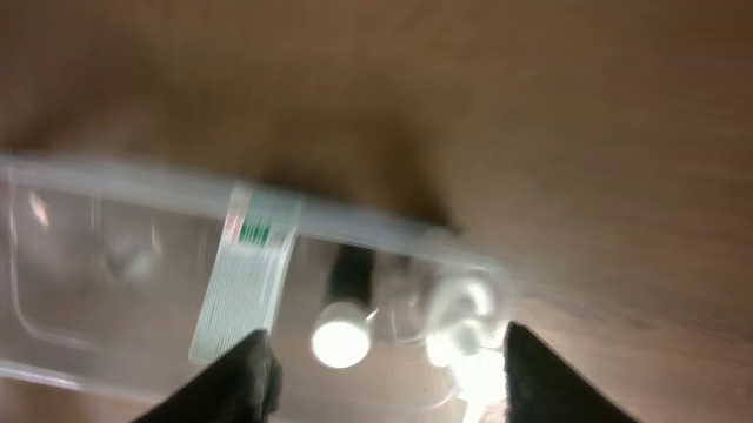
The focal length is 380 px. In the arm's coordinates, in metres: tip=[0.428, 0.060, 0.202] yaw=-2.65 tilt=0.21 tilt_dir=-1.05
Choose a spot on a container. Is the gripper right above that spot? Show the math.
Container: pixel (162, 260)
Spot straight below the gripper: (376, 197)
Error right in the picture ≈ -0.178 m
Error up in the picture ≈ -0.055 m
Picture right, in the arm's axes = (cos(yaw), sin(yaw)) = (cos(-2.65), sin(-2.65)) = (-0.882, -0.472)
Picture up, in the arm's axes = (-sin(yaw), cos(yaw)) = (0.472, -0.882)
Move = error right × picture right + error up × picture up = -0.178 × (-0.882, -0.472) + (-0.055) × (0.472, -0.882) = (0.131, 0.133) m
Target = tip + move = (0.428, 0.060) + (0.131, 0.133) = (0.559, 0.193) m
Length of the move = √(0.131² + 0.133²) = 0.187 m
Lined up (within 0.02 m)? 0.187 ≥ 0.02, so no
